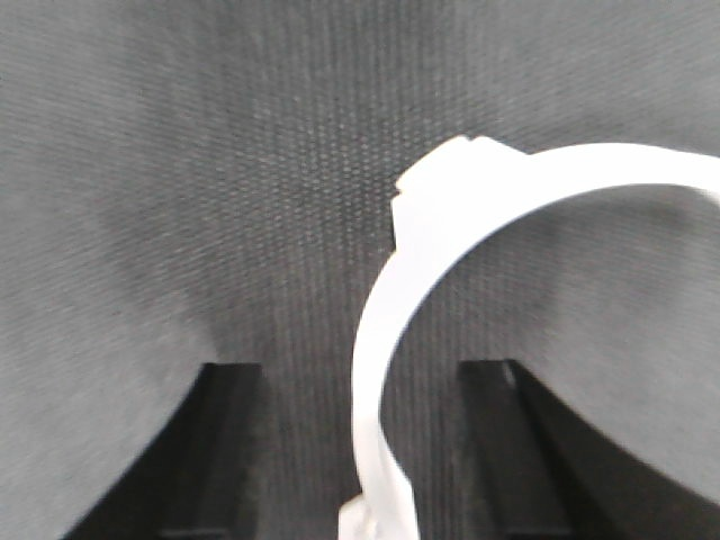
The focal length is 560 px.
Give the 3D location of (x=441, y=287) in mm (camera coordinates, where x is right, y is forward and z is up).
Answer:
(21, 141, -9)

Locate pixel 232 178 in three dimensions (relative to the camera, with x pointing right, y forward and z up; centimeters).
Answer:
(-3.0, 13.4, 1.8)

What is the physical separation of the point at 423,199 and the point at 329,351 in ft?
0.171

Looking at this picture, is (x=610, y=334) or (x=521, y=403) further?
(x=610, y=334)

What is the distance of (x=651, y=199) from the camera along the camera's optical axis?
0.438ft

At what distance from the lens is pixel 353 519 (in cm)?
15.2

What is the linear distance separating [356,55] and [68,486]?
0.142 m

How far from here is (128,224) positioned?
138 millimetres

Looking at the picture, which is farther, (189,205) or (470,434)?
(189,205)

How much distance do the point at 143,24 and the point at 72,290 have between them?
0.224ft

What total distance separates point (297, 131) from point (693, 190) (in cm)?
9.4

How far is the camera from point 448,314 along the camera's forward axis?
143mm

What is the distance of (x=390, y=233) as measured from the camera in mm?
137

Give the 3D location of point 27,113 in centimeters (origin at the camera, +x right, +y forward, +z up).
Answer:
(-7.7, 13.2, 3.2)

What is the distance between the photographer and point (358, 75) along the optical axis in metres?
0.128

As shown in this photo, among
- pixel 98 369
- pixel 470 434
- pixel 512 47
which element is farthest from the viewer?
pixel 98 369

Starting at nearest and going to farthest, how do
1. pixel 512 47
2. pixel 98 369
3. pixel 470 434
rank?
pixel 470 434, pixel 512 47, pixel 98 369

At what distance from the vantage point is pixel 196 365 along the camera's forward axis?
0.148 m

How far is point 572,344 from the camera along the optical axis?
144mm

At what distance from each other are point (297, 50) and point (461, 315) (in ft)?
0.248

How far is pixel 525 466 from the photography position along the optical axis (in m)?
0.080

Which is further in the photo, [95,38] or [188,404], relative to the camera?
[95,38]

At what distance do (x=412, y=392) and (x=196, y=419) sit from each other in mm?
70
